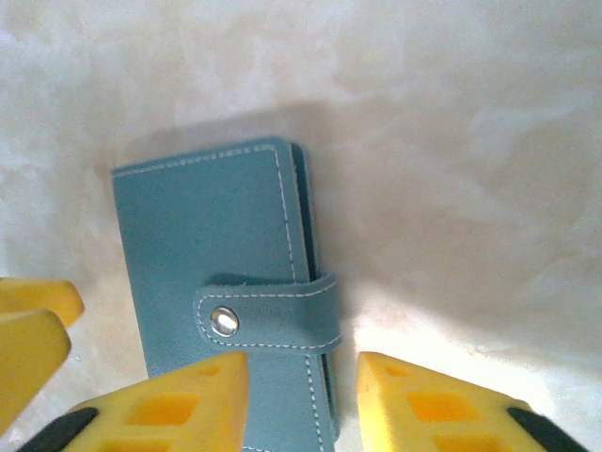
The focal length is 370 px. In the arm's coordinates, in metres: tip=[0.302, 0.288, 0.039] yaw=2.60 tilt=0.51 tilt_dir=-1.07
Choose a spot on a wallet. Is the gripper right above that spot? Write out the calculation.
Wallet: pixel (216, 221)
Going straight down, the gripper lands at: (327, 341)
Error right in the image: about -0.036 m
Error up in the image: about 0.033 m
Image right, in the arm's axes = (cos(yaw), sin(yaw)) = (cos(2.60), sin(2.60)) = (-0.857, 0.516)
Image up, in the arm's axes = (-sin(yaw), cos(yaw)) = (-0.516, -0.857)
Move = error right * image right + error up * image up = -0.036 * (-0.857, 0.516) + 0.033 * (-0.516, -0.857) = (0.014, -0.047) m
New position = tip + move = (0.302, 0.288) + (0.014, -0.047) = (0.316, 0.241) m
Distance to move = sqrt(0.014^2 + (-0.047)^2) = 0.049 m
Lined up (within 0.02 m)? 0.049 >= 0.02, so no
